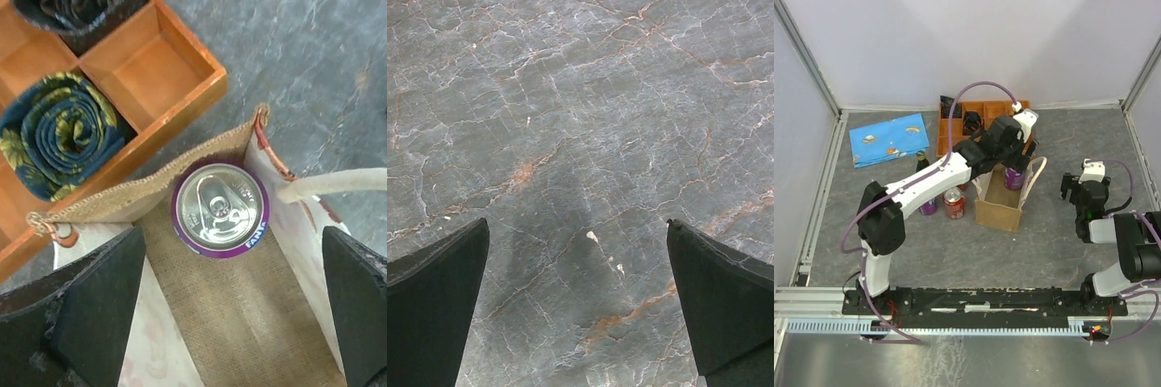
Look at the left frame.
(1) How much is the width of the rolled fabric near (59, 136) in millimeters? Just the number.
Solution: 89
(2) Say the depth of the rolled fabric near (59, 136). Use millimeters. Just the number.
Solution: 304
